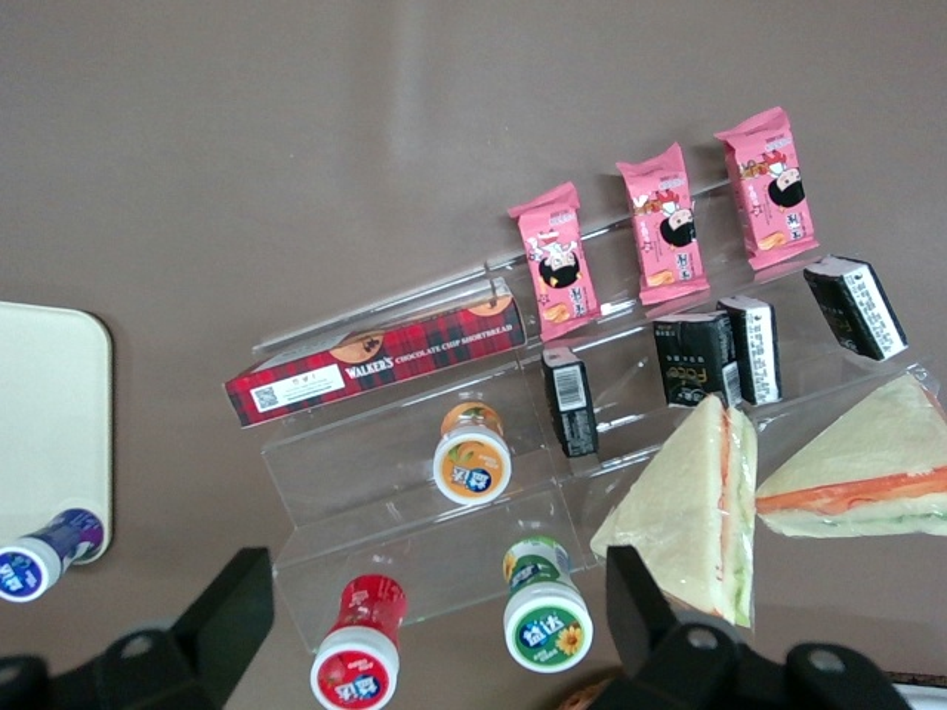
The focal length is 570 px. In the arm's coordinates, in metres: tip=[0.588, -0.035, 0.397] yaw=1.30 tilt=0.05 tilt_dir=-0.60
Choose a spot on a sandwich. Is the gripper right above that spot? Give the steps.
Sandwich: at (685, 514)
Where the gripper would land: (475, 358)
Offset right in the image ≈ 0.135 m
Offset up in the image ≈ -0.085 m
Image right, in the arm's axes = (cos(yaw), sin(yaw)) = (cos(1.30), sin(1.30)) = (0.267, 0.964)
Image up, in the arm's axes = (-sin(yaw), cos(yaw)) = (-0.964, 0.267)
Move = offset right · image right + offset up · image up = 0.135 · (0.267, 0.964) + (-0.085) · (-0.964, 0.267) = (0.118, 0.107) m
New position = tip + move = (0.588, -0.035) + (0.118, 0.107) = (0.706, 0.072) m
Length of the move = √(0.118² + 0.107²) = 0.159 m
Lined up (within 0.02 m)? 0.159 ≥ 0.02, so no
